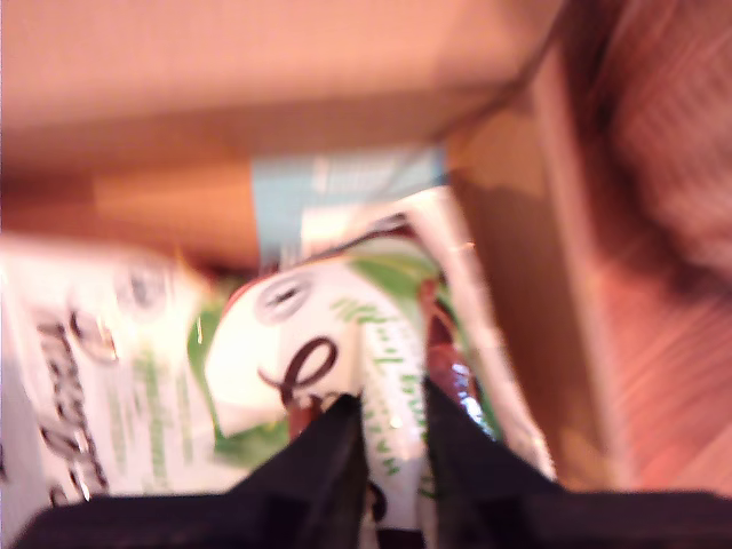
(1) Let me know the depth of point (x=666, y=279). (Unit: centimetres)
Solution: about 23.8cm
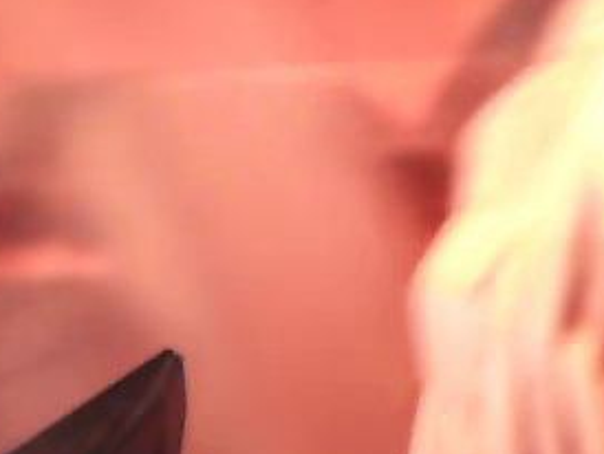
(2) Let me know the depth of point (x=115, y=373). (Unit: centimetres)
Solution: about 20.7cm
